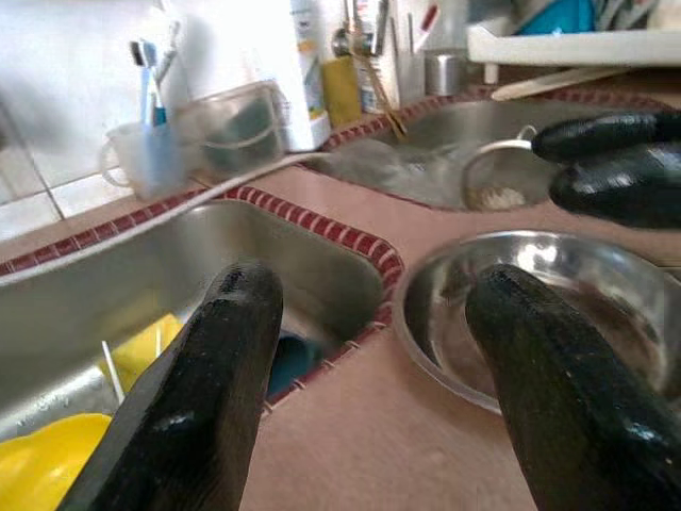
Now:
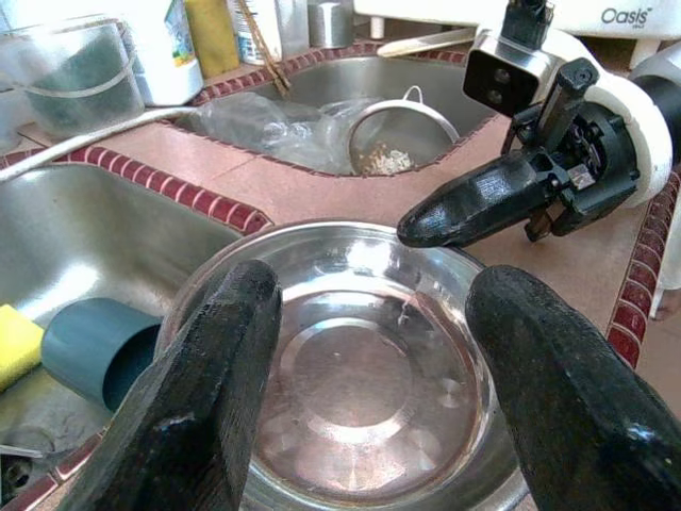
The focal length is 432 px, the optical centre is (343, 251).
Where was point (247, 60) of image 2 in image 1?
[368, 110]
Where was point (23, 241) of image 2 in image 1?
[186, 263]
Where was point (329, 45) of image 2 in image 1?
[443, 92]
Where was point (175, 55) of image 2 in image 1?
[310, 110]
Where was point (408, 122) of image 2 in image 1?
[520, 162]
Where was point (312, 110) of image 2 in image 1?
[425, 152]
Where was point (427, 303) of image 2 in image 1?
hidden
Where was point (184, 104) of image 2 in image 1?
[315, 150]
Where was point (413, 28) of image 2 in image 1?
[527, 72]
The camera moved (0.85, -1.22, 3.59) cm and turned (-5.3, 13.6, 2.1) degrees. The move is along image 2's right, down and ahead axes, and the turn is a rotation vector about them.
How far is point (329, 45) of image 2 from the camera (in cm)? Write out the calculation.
Same point in image 1: (443, 92)
Lens distortion: small
Without the rotation = (443, 92) rotated by (5.3, -13.6, -2.1) degrees = (334, 48)
Parallax in x = 334 - 329 = 5 px, too small to triangulate
Depth ≈ 70.8 cm
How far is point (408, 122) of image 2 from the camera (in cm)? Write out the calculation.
Same point in image 1: (520, 162)
Lens distortion: small
Without the rotation = (520, 162) rotated by (5.3, -13.6, -2.1) degrees = (408, 122)
Parallax in x = 408 - 408 = 0 px, too small to triangulate
Depth ≈ 66.1 cm
